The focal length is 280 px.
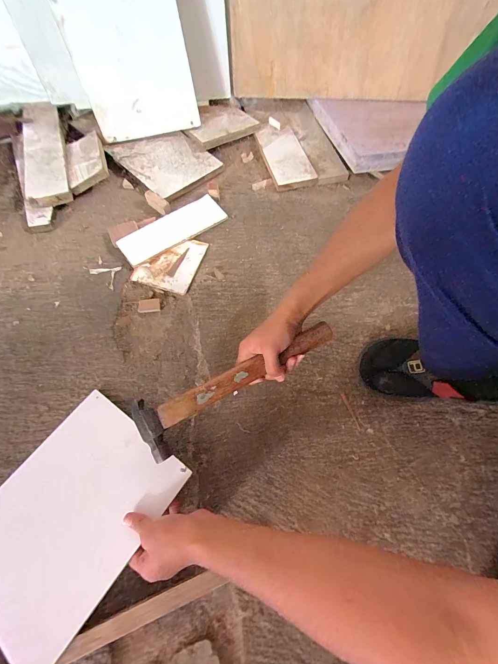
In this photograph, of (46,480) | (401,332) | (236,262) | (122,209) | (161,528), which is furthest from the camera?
(122,209)

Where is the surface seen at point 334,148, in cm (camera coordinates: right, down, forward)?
(21.8, -46.4, 73.4)

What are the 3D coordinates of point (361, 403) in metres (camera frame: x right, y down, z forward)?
(0.190, 0.120, 0.477)

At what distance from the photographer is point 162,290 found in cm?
57.6

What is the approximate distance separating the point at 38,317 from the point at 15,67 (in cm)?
74.1

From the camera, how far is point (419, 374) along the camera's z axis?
1.450 ft

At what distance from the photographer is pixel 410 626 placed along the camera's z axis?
0.19 metres

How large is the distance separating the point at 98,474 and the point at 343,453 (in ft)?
1.22

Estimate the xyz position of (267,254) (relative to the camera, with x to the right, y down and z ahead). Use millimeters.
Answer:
(40, -167, 617)

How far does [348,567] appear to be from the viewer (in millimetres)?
233

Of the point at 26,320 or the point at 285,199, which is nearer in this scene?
the point at 26,320

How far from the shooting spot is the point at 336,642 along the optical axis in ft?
0.69

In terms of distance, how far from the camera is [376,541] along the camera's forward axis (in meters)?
0.39

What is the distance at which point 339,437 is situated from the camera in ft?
1.49

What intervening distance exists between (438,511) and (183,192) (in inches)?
30.70

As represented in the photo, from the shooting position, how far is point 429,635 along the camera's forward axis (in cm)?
18.4

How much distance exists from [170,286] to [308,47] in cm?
71.2

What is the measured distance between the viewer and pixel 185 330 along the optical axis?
0.54 metres

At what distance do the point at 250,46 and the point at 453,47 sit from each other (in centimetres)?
49.6

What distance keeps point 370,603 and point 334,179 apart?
30.42 inches

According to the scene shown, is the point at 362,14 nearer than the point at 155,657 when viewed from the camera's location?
No

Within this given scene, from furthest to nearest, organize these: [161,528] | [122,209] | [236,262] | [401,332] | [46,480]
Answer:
[122,209]
[236,262]
[401,332]
[46,480]
[161,528]

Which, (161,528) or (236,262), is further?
(236,262)
